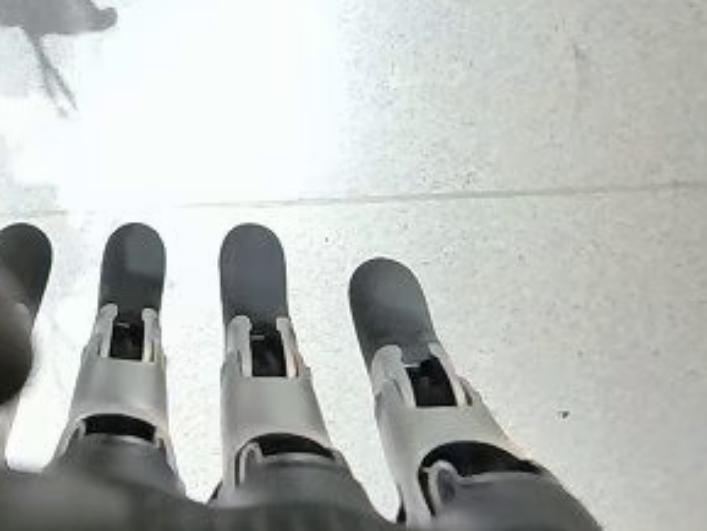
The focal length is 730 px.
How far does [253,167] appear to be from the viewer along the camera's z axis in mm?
574

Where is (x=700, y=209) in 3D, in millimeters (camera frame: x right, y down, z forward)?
(242, -43, 636)

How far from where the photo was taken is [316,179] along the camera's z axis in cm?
58.6

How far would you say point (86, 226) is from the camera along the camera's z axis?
54.4 cm

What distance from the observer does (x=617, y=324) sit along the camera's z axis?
65.1 centimetres

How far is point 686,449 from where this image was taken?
0.69 m

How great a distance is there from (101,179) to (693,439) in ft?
1.68

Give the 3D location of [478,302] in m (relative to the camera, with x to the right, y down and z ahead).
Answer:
(0.090, 0.028, 0.620)

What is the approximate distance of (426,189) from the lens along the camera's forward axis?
600mm

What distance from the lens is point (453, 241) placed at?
60.8 centimetres

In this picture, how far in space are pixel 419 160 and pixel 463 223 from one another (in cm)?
5.9

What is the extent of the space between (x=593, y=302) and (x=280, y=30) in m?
0.32

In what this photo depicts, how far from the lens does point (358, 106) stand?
22.80 inches

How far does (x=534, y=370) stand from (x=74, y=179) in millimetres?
392

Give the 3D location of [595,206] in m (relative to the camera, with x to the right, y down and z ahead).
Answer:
(0.170, -0.045, 0.619)

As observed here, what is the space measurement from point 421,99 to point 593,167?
0.13m

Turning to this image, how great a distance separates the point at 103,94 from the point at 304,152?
163mm

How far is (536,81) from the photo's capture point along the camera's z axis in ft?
1.93
